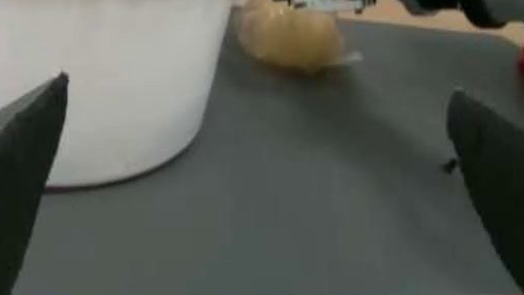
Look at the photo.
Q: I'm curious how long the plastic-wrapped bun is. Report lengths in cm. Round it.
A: 10 cm.
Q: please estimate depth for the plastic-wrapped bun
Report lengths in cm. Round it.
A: 44 cm.
